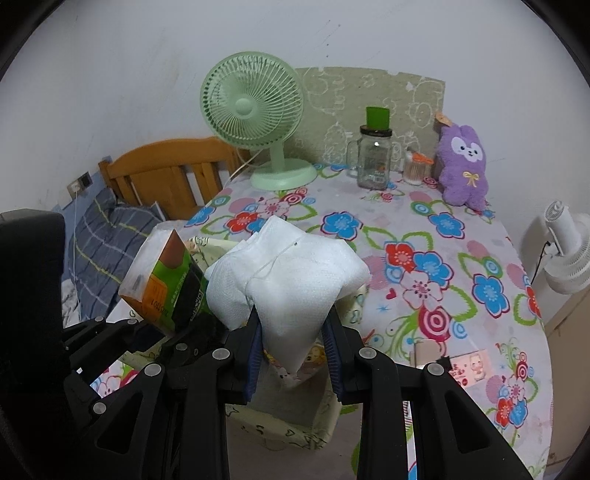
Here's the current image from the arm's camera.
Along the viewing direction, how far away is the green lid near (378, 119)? Looks like 38.2 centimeters.
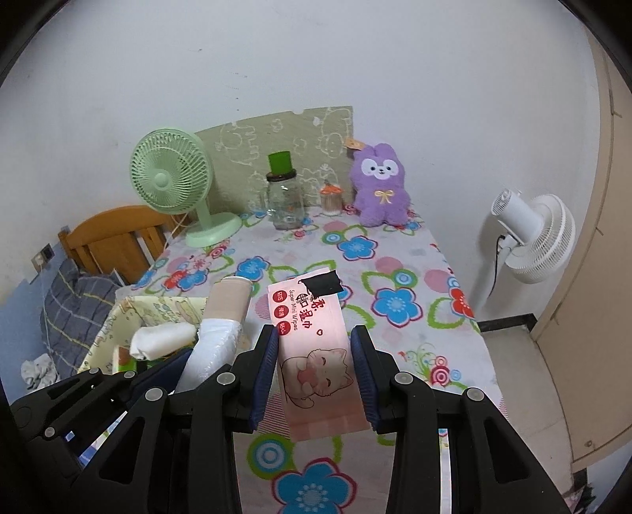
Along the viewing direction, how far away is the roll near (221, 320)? Looks like 13.8 centimeters.
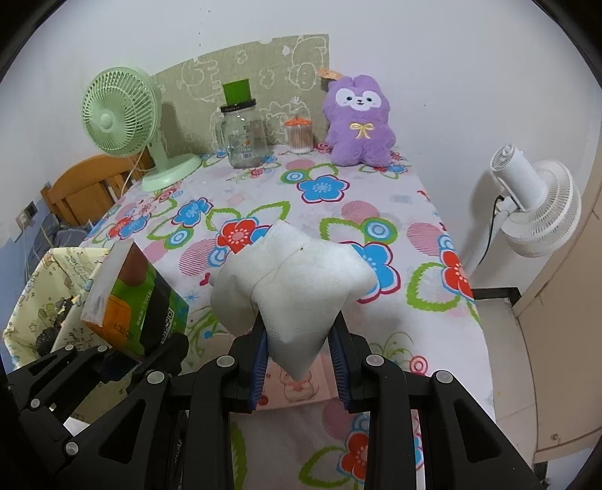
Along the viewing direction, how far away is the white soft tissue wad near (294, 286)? Looks like 11.1 centimeters.
